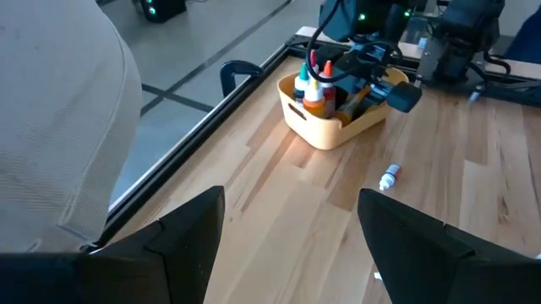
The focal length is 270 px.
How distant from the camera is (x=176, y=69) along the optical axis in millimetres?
2425

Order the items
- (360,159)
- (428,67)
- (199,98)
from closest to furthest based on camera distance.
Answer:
(360,159)
(428,67)
(199,98)

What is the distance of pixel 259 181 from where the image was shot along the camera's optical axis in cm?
42.7

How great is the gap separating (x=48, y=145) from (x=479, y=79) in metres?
0.690

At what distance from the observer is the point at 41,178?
7.9cm

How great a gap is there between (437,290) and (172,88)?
2.376 m

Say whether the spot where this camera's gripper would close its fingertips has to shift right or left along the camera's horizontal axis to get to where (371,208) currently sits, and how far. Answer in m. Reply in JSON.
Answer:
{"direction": "right", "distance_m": 0.024}

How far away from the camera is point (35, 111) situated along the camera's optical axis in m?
0.079

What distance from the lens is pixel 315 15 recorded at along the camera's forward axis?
317.8 centimetres

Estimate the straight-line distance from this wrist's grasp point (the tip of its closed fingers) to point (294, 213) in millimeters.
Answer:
283

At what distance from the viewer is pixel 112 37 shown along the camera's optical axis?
123 millimetres

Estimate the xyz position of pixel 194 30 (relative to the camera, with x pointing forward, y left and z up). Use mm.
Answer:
(3012, 856, 1365)

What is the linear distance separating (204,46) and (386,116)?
2578 mm

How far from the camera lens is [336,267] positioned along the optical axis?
330 mm

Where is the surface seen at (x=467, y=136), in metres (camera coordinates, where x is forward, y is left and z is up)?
(0.475, -0.343, 0.031)

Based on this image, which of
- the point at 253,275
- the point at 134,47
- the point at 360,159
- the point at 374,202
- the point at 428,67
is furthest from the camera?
the point at 134,47

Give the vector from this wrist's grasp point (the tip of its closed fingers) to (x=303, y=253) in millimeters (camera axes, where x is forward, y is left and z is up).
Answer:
(234, -29, -106)

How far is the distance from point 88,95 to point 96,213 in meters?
0.043

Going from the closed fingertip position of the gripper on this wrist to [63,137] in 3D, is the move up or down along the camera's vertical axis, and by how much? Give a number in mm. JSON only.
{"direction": "up", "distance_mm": 25}

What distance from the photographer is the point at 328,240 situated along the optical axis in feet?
1.163

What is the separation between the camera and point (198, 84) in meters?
2.237

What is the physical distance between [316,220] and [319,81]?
0.655 feet

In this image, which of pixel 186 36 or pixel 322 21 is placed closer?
pixel 322 21

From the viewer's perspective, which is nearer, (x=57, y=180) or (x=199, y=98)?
(x=57, y=180)

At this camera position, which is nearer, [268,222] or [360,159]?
[268,222]

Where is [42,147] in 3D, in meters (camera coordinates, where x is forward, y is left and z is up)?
(0.080, 0.068, 0.002)

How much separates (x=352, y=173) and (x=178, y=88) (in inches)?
81.16
